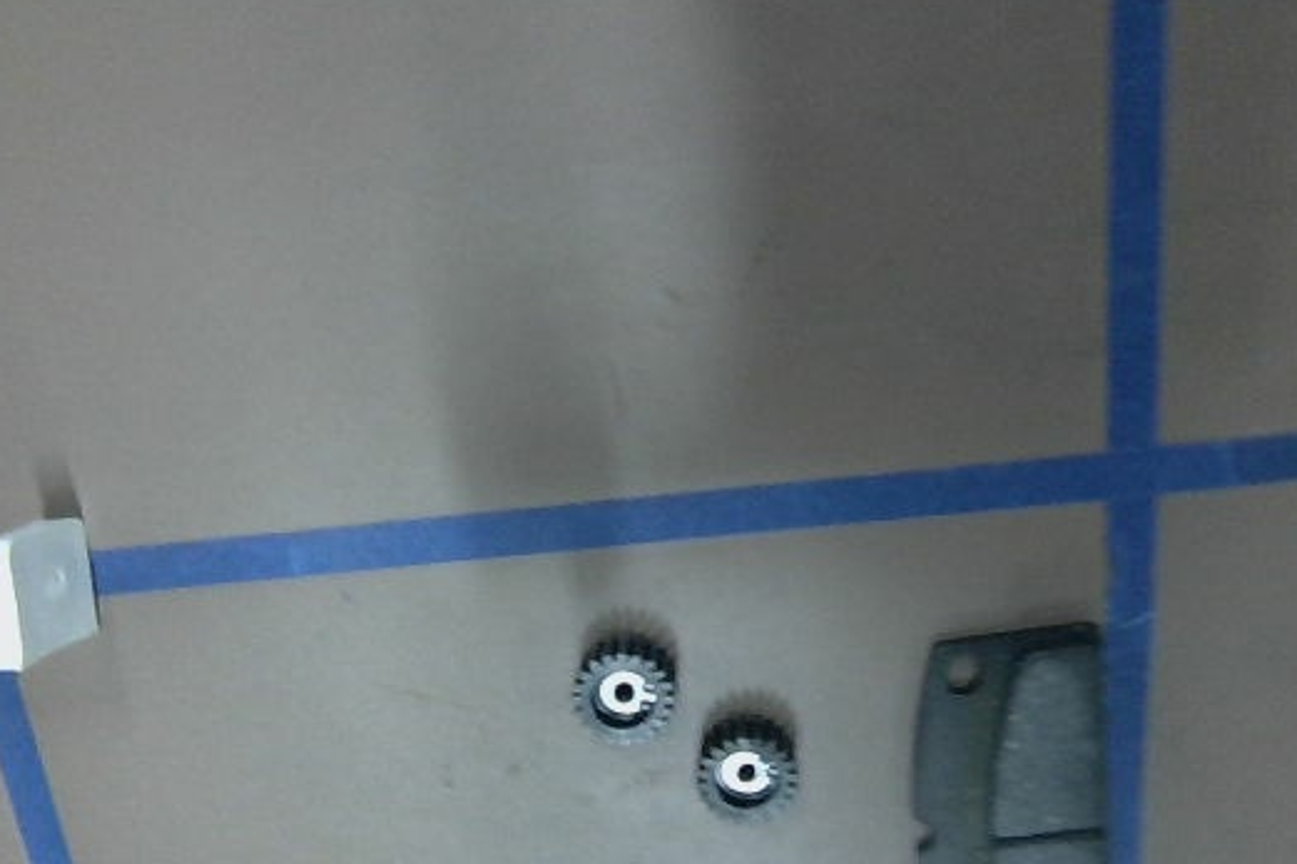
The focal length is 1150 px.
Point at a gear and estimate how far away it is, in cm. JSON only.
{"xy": [626, 690], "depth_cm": 24.5}
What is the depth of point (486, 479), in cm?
23.3
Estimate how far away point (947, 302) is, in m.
0.221
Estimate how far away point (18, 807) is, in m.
0.258
